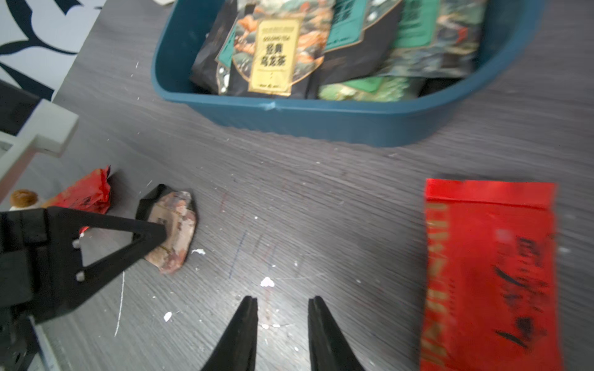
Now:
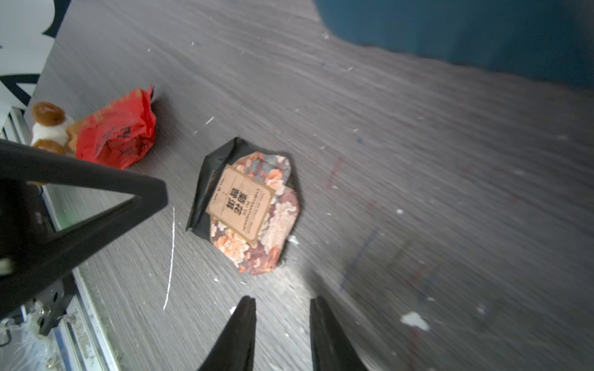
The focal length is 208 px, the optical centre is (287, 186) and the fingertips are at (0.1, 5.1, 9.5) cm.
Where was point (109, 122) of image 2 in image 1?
[74, 195]
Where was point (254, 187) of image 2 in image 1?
[170, 213]
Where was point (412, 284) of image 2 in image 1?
[264, 260]
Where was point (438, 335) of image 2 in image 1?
[278, 287]
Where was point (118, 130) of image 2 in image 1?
[81, 200]
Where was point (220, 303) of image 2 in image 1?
[157, 313]
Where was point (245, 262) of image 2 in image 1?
[165, 265]
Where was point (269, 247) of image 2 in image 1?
[178, 250]
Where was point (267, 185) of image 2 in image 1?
[176, 211]
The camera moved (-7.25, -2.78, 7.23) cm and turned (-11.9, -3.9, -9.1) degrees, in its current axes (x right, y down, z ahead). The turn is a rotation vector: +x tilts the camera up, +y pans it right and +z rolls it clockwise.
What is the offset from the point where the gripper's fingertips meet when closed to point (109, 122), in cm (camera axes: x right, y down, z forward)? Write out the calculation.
In image 1: (74, 195)
Lens distortion: small
With the camera's turn undone = (74, 195) rotated by (11.9, 3.9, 9.1) degrees = (100, 121)
Disparity in x = 100 - 109 = -9 px, too small to triangulate
Depth by eye ≈ 18.7 cm
Right of the camera ≈ -15.9 cm
Down from the camera ≈ -5.4 cm
Offset = (right, down, depth) - fingertips = (-15.9, -5.4, 18.7) - (0.1, 5.1, 9.5) = (-16.0, -10.5, 9.2) cm
Between the fingers? no
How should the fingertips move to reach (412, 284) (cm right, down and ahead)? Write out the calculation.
In image 1: (264, 260)
Lens distortion: small
With the camera's turn undone = (264, 260) rotated by (11.9, 3.9, 9.1) degrees = (272, 211)
Disparity in x = 272 - 412 = -140 px
Pixels from centre = 272 - 287 = -15 px
Depth = (focal length × move right - pixels from centre × move ahead) / disparity = (208 × (-7.25) - (-15) × 7.23) / (-140) = (-1508 - (-108.45)) / (-140) = -1399.55 / (-140) = 10.0 cm
Right of the camera ≈ 6.0 cm
Down from the camera ≈ 4.4 cm
Offset = (right, down, depth) - fingertips = (6.0, 4.4, 10.0) - (0.1, 5.1, 9.5) = (5.9, -0.7, 0.5) cm
Between the fingers? no
